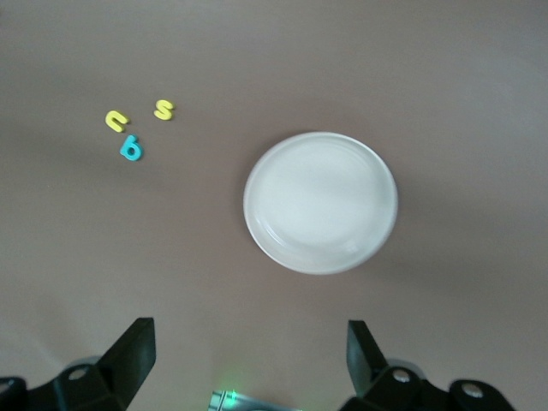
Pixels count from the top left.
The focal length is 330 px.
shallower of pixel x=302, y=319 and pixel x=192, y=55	Pixel x=192, y=55
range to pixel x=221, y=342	565mm
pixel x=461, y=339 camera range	525mm
